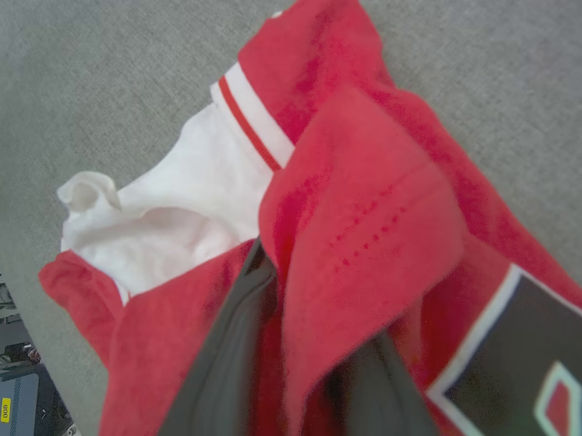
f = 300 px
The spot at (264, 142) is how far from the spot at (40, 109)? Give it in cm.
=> 15.4 cm
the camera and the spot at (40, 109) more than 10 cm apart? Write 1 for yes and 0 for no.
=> 1
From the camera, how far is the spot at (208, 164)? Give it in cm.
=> 11.3 cm
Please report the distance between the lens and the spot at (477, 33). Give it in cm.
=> 11.0 cm
